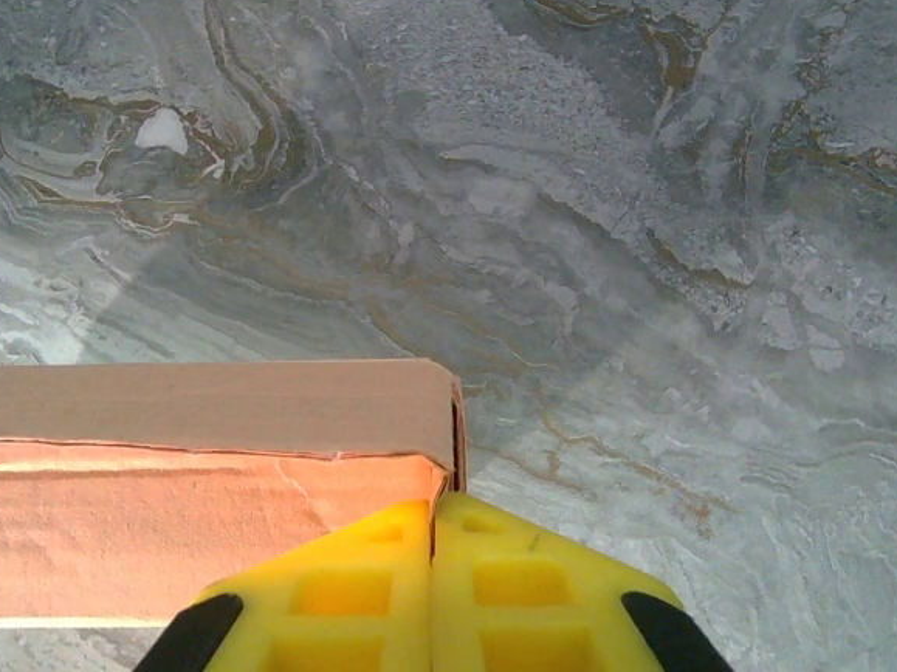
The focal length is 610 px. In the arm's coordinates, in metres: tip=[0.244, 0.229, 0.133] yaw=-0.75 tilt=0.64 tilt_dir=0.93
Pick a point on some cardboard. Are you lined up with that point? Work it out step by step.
Cardboard: pixel (98, 493)
Spot straight below the gripper: (460, 470)
Offset right in the image ≈ -0.058 m
Offset up in the image ≈ 0.005 m, after correcting for the viewing angle (in raw pixels, the point is below the landing spot)
Image right, in the arm's axes = (cos(yaw), sin(yaw)) = (cos(-0.75), sin(-0.75)) = (0.732, -0.682)
Image up, in the arm's axes = (-sin(yaw), cos(yaw)) = (0.682, 0.732)
Move = offset right × image right + offset up × image up = -0.058 × (0.732, -0.682) + 0.005 × (0.682, 0.732) = (-0.039, 0.043) m
Target = tip + move = (0.244, 0.229) + (-0.039, 0.043) = (0.205, 0.272) m
Distance to move = √((-0.039)² + 0.043²) = 0.058 m
Lined up (within 0.02 m)? 0.058 ≥ 0.02, so no
